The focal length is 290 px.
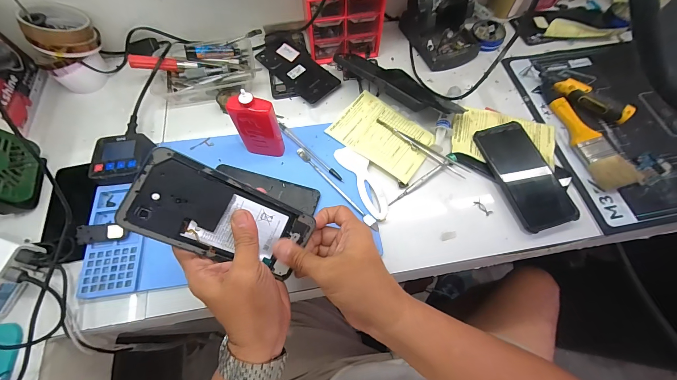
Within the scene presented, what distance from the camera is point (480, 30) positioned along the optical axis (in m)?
0.56

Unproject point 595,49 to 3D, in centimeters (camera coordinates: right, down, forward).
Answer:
(48.5, -26.7, 54.2)

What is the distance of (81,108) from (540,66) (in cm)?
83.9

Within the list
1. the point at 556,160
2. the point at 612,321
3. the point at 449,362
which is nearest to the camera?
the point at 449,362

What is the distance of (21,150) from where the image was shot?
0.40 meters

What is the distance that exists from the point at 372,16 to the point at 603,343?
103.3 centimetres

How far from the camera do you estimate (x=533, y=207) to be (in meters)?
0.39

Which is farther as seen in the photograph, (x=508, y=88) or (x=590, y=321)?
(x=590, y=321)

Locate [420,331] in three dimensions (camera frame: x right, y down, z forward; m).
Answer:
(0.074, 0.128, 0.259)

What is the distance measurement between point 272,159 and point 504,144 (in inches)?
13.72

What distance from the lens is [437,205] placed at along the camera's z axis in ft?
1.35

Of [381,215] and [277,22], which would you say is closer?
[381,215]

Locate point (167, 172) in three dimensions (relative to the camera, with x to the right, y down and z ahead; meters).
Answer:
(-0.146, -0.015, 0.246)

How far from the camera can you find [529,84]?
513 mm

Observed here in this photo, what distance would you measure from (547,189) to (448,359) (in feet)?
0.93

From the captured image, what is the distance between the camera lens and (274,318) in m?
0.26

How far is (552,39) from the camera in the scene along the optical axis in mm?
560

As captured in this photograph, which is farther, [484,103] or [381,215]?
[484,103]

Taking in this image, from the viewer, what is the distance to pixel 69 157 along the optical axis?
45.2cm

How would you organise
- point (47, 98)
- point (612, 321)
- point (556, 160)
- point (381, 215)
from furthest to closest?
point (612, 321) → point (47, 98) → point (556, 160) → point (381, 215)

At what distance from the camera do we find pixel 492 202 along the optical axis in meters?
0.41

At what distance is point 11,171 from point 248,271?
1.274ft

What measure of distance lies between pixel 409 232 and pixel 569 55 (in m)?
0.50
